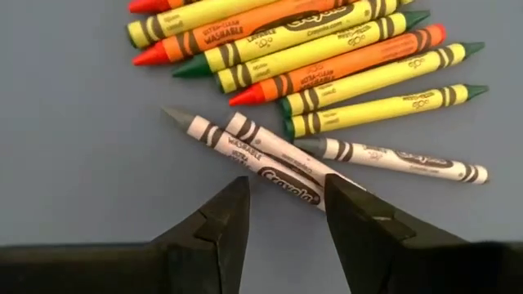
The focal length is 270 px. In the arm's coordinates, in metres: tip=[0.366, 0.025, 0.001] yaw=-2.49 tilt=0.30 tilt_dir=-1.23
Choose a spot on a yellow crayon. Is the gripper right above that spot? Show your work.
Yellow crayon: pixel (302, 102)
Going straight down, the gripper lands at: (287, 190)
Gap right in the image ≈ 0.005 m
Gap up in the image ≈ 0.036 m
Image right, in the arm's axes = (cos(yaw), sin(yaw)) = (cos(-2.49), sin(-2.49)) = (-0.795, -0.606)
Image up, in the arm's axes = (-sin(yaw), cos(yaw)) = (0.606, -0.795)
Move = gap right * image right + gap up * image up = 0.005 * (-0.795, -0.606) + 0.036 * (0.606, -0.795) = (0.018, -0.032) m
Target = tip + move = (0.366, 0.025) + (0.018, -0.032) = (0.384, -0.007) m
Length of the move = sqrt(0.018^2 + (-0.032)^2) = 0.037 m
Lined up (within 0.02 m)? 0.037 >= 0.02, so no
